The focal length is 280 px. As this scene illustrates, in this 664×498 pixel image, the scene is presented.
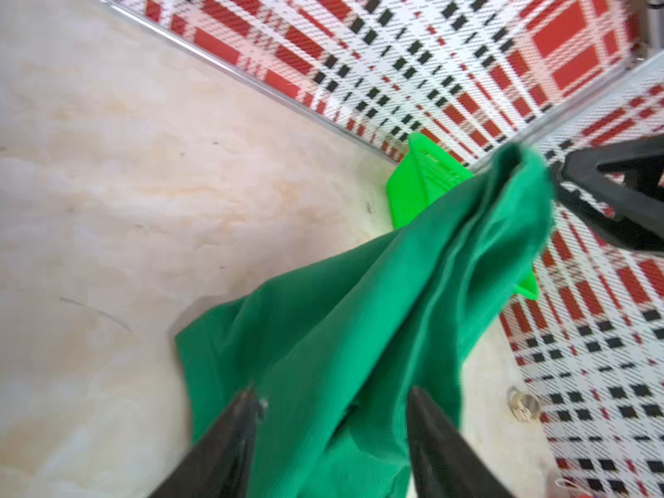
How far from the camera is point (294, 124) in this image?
0.460 m

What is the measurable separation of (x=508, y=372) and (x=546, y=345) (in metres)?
0.139

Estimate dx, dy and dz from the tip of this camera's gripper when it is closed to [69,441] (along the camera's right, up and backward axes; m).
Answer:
(-0.160, -0.060, -0.077)

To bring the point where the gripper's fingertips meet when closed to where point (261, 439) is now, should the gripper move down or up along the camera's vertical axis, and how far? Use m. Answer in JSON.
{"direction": "down", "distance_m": 0.039}

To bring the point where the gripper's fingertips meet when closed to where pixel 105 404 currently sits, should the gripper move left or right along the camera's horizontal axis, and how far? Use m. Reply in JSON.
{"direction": "left", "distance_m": 0.151}

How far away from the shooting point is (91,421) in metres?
0.180

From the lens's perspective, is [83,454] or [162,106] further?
[162,106]

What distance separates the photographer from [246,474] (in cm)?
8.2

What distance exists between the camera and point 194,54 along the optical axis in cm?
37.9

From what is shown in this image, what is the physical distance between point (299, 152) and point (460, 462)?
1.389 ft

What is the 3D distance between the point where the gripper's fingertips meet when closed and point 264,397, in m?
0.078

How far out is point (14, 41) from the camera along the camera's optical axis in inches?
9.58

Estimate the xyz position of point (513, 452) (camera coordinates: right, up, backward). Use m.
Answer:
(0.296, -0.311, -0.462)

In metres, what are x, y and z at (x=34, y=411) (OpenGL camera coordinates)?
(-0.179, -0.091, -0.167)

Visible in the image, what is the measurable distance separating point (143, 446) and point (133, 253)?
136 millimetres

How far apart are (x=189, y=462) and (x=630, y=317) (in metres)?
0.763

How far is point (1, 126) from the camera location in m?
0.213

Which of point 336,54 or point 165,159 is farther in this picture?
point 336,54

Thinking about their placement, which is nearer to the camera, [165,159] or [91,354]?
[91,354]

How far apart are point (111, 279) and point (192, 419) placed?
11.9 cm

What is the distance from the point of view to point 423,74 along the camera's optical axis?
0.538 m

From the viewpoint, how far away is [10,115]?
0.219 metres

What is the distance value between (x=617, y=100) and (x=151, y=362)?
90.8 cm

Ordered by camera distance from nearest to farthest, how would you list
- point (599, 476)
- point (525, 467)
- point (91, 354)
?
1. point (91, 354)
2. point (525, 467)
3. point (599, 476)

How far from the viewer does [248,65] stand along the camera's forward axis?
46.7 centimetres

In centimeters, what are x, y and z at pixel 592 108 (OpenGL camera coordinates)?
(57.4, 28.9, -61.8)

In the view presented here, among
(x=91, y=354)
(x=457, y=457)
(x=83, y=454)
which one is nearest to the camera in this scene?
(x=457, y=457)
